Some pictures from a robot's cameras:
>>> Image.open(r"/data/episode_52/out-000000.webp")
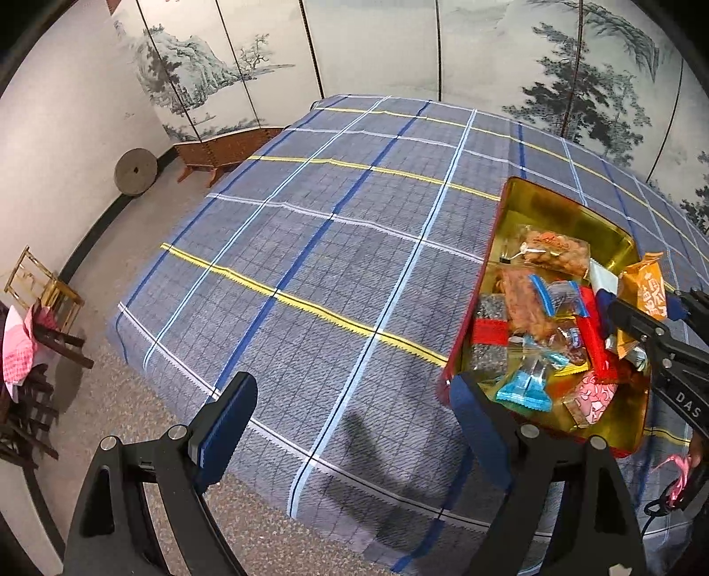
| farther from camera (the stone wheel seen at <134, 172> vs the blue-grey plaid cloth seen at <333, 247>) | the stone wheel |
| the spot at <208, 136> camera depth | 135 centimeters |
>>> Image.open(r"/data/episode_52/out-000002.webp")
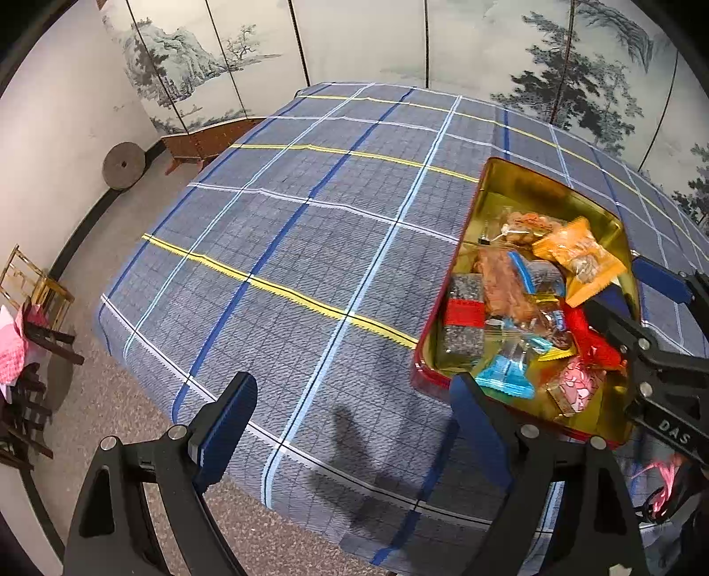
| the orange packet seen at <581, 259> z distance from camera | 15 centimeters |
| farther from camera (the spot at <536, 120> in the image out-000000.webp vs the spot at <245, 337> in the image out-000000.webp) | the spot at <536, 120> in the image out-000000.webp |
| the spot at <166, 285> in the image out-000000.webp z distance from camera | 28 centimeters |
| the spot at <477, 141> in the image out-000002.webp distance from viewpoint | 33 centimeters |
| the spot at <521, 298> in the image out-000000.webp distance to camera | 19 centimeters |
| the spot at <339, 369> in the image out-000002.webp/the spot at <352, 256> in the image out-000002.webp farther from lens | the spot at <352, 256> in the image out-000002.webp |
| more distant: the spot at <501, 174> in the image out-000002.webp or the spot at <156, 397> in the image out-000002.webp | the spot at <501, 174> in the image out-000002.webp |
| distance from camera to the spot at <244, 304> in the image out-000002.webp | 23 centimeters |
